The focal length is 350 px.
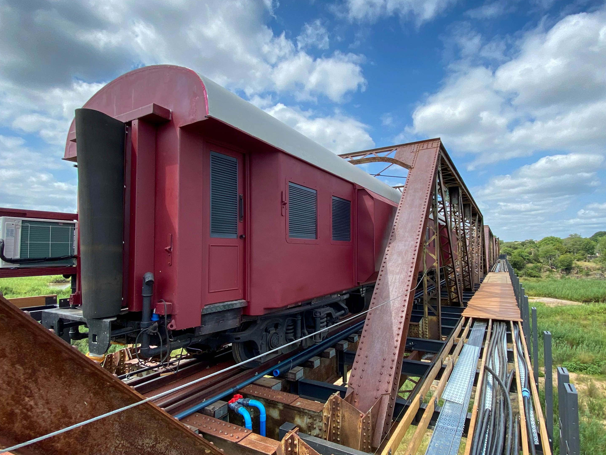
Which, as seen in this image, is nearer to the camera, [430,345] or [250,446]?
[250,446]

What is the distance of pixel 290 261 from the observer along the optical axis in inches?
193

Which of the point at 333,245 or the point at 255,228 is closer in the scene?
the point at 255,228

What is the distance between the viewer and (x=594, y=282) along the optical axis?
3187 cm

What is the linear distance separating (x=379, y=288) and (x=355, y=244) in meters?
2.60

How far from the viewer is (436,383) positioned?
207 inches

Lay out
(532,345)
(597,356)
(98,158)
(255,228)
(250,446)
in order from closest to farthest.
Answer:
(250,446) < (98,158) < (255,228) < (532,345) < (597,356)

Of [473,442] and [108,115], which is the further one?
[108,115]

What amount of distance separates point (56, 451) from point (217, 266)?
305 cm

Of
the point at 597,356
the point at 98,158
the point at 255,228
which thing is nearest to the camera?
the point at 98,158

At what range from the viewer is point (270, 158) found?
15.5 feet

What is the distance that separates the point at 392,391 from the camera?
11.9 ft

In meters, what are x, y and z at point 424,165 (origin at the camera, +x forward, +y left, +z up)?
(5.92, -2.11, 1.06)

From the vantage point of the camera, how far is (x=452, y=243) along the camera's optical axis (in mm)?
7944

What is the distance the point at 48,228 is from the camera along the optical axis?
417 cm

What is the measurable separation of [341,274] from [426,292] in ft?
5.71

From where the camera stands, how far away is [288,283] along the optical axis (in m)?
4.82

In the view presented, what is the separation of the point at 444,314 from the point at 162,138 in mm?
7093

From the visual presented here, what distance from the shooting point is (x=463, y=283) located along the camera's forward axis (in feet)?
43.0

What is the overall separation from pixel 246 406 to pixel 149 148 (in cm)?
310

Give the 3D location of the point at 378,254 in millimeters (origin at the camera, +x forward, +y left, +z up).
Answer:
(8027, -1791, -634)

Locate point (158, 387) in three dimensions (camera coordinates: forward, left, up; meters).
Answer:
(4.48, 1.79, -2.00)

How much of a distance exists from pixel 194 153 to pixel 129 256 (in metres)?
1.31
